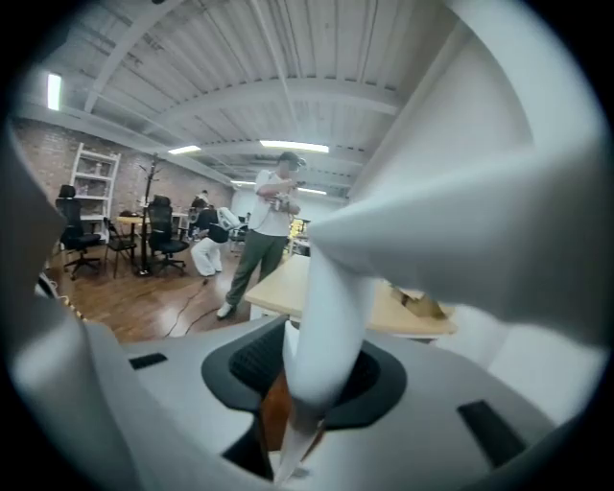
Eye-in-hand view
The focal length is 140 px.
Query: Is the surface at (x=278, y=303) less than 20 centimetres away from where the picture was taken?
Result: Nope
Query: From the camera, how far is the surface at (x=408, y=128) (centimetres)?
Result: The camera is 118.6 centimetres from the surface at (x=408, y=128).
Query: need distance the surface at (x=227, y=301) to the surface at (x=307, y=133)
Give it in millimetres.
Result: Around 3386 millimetres, point to point.
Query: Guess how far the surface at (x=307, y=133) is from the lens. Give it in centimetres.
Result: The surface at (x=307, y=133) sits about 269.4 centimetres away.
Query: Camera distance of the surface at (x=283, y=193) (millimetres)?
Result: Close to 1210 millimetres.
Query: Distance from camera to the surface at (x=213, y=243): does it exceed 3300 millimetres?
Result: Nope
